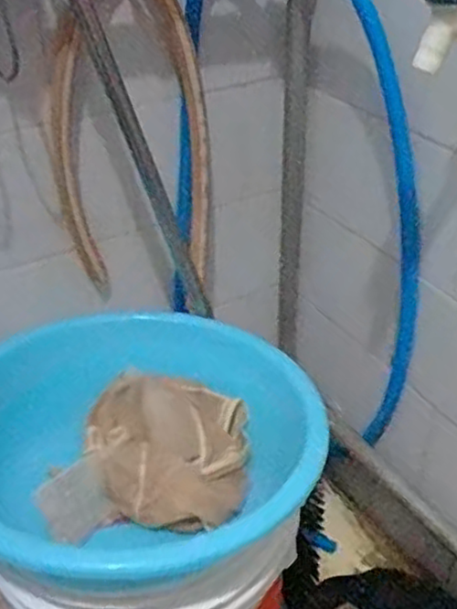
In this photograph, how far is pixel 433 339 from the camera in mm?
750

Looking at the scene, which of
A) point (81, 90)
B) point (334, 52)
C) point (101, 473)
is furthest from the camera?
point (334, 52)

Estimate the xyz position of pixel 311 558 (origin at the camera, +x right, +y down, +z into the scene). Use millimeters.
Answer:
(116, 355, 973)

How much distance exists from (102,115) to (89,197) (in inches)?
4.02

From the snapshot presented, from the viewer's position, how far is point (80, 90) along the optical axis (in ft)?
2.236

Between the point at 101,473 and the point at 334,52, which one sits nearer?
the point at 101,473

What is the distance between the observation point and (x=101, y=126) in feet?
2.351

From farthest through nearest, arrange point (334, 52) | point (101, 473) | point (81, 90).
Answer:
point (334, 52), point (81, 90), point (101, 473)

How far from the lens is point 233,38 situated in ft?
2.515

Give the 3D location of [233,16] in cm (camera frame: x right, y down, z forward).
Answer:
(0.6, -31.7, 75.0)

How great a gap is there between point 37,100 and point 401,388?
1.721 feet

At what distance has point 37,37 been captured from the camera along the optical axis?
63.7 cm

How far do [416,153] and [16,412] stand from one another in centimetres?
48.0

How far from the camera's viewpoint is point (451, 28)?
44.2cm

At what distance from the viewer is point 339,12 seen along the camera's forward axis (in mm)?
721

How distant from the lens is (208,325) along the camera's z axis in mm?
788

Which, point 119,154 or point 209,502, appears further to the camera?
point 119,154

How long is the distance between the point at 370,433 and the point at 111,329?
368 millimetres

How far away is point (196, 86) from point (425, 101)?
24.1 cm

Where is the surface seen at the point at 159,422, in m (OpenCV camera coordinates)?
(-0.069, 0.119, 0.701)

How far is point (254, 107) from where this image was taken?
0.833 m

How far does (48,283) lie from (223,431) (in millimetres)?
274

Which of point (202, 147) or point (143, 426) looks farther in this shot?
point (202, 147)
